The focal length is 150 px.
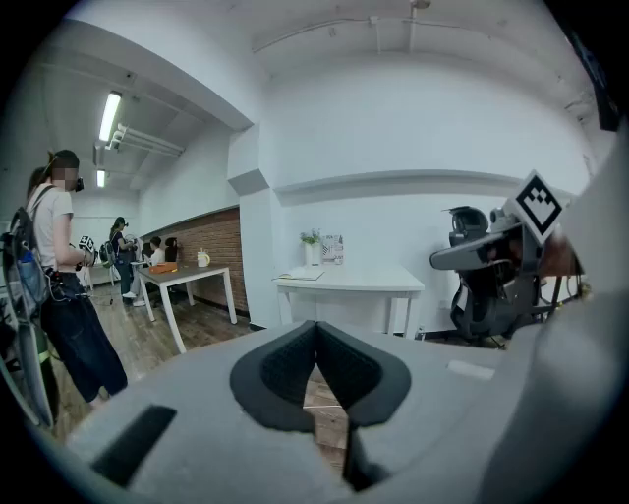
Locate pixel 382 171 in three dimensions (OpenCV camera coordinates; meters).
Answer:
(0.524, -0.609, 1.012)

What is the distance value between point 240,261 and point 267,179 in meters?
1.081

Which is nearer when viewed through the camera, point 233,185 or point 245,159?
point 245,159

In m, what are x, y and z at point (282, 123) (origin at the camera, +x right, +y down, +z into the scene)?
(-0.325, -1.277, 1.207)

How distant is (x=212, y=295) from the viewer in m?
2.059

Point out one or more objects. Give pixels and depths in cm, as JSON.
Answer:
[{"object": "small potted plant", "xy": [311, 246], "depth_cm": 130.9}]

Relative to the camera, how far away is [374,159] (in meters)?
1.006

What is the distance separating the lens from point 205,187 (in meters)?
1.721

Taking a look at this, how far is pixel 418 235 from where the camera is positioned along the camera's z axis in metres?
1.099

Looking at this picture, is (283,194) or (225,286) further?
(225,286)

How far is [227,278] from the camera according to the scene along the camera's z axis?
1603 millimetres

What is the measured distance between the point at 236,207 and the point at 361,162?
4.730 ft

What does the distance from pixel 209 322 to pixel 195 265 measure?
30.96 inches

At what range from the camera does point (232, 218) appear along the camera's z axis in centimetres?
175.0

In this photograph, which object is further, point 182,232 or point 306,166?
point 182,232

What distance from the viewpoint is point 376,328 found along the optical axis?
1269mm

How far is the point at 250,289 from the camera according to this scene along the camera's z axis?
1.486 meters

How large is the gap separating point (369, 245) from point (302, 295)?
824mm
